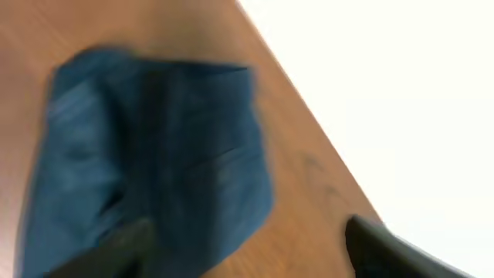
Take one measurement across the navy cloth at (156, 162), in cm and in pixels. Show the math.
Actual size ≈ 25.6 cm
Endpoints: (37, 163), (265, 162)
Size in the image = √((265 - 37)² + (163 - 162)²) = 228 px
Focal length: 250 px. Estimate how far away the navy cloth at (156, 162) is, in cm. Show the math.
Depth = focal length · actual size / size in the image = 250 · 25.6 / 228 = 28.1 cm
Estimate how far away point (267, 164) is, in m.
0.36
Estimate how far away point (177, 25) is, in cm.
38.6
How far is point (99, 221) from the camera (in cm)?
24.0
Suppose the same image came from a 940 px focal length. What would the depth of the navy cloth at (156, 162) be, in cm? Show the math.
Depth = focal length · actual size / size in the image = 940 · 25.6 / 228 = 105.5 cm
